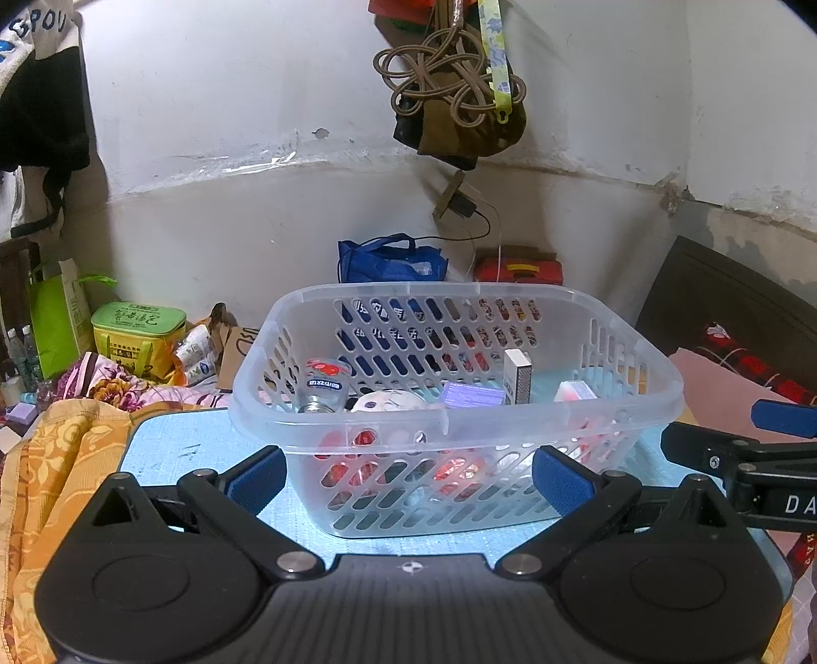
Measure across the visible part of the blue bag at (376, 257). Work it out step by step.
Physical size ≈ 25.5 cm
Edges: (339, 258), (442, 256)
Size in the image = √((442 − 339)² + (258 − 256)²) = 103 px
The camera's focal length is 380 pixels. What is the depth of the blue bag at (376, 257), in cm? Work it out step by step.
Distance = focal length × physical size ÷ size in the image = 380 × 25.5 ÷ 103 = 94.1 cm
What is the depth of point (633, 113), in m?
0.83
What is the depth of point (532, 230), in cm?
99.7
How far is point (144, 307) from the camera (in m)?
0.87
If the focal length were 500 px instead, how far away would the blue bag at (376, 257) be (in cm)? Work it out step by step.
Distance = focal length × physical size ÷ size in the image = 500 × 25.5 ÷ 103 = 123.8 cm
